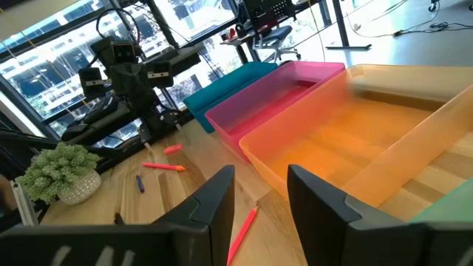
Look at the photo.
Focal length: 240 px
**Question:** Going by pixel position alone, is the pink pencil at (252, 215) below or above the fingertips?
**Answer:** below

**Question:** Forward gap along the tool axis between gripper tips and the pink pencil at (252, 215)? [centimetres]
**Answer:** approx. 16.6 centimetres

